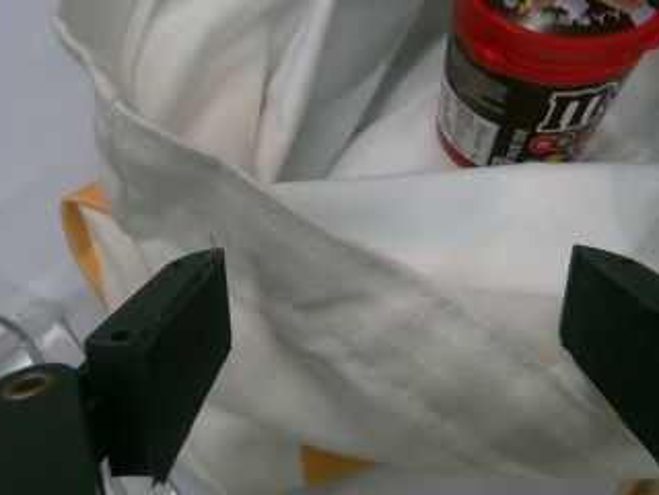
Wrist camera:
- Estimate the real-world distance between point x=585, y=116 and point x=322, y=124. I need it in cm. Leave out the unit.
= 9.9
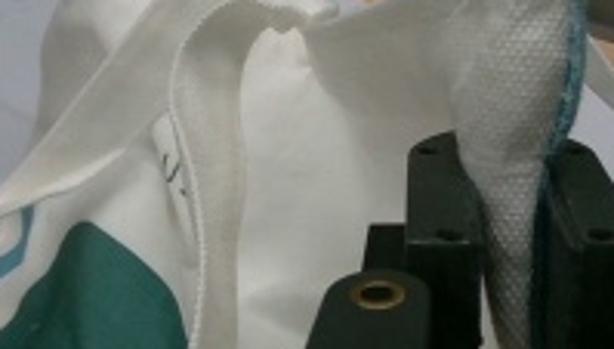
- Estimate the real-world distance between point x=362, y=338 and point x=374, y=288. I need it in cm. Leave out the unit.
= 0.9
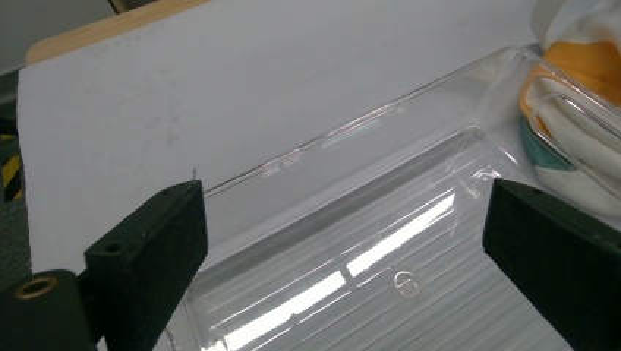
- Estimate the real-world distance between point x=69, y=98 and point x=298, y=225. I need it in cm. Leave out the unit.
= 26.7
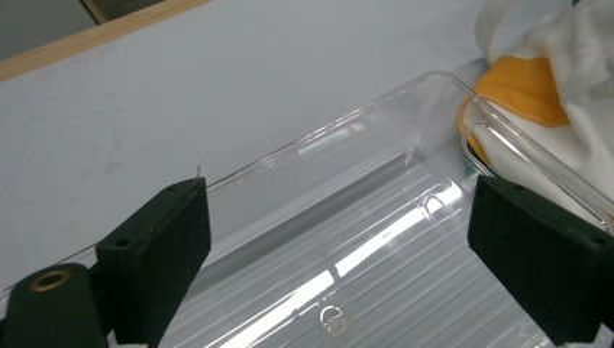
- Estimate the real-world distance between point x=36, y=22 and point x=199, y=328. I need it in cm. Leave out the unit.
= 138.9
